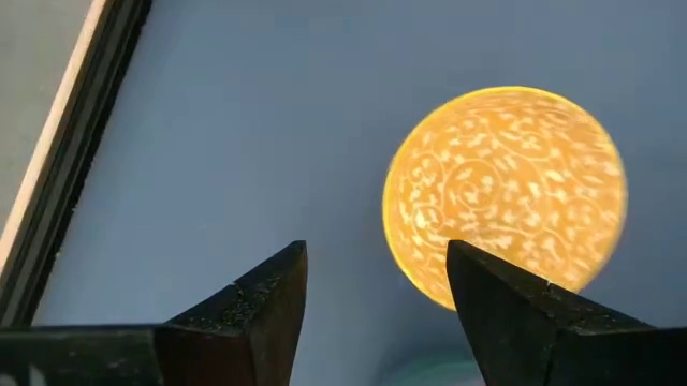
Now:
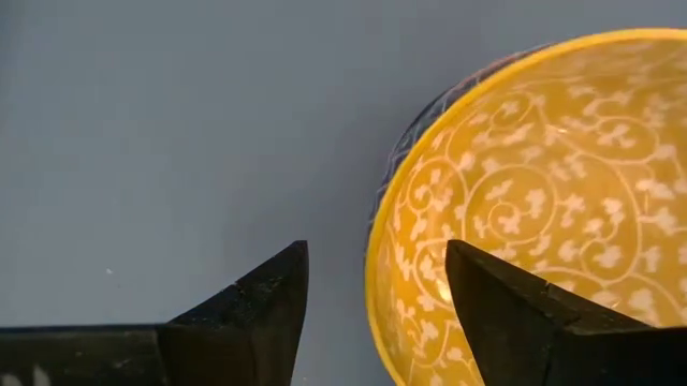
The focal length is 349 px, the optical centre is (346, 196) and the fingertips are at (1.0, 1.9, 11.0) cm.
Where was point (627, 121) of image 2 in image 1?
[534, 134]
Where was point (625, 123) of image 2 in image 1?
[534, 136]
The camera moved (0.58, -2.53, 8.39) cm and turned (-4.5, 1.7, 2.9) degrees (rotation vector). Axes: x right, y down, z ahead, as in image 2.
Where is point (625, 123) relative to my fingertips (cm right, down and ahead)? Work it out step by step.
In image 1: (534, 136)
Lens distortion: small
Corrected for the turn = (534, 136) rotated by (4.5, -1.7, -2.9) degrees = (520, 99)
Disparity in x = 520 − 625 = -105 px
Pixels from centre = 520 − 346 = 174 px
Depth = (focal length × move right − pixels from centre × move ahead) / disparity = (349 × 0.58 − 174 × 8.39) / (-105) = (202.42 − 1459.86) / (-105) = -1257.44 / (-105) = 12.0 cm
Right of the camera = (x − centre x) × depth / focal length = (625 − 346) × 12.0 / 349 = 9.6 cm
Down from the camera = (y − centre y) × depth / focal length = (123 − 196) × 12.0 / 349 = -2.5 cm
From the fingertips = (right, down, depth) − fingertips = (9.6, -2.5, 12.0) − (1.0, 1.9, 11.0) = (8.6, -4.4, 1.0) cm
If I closed now, would that point be between the fingertips? no
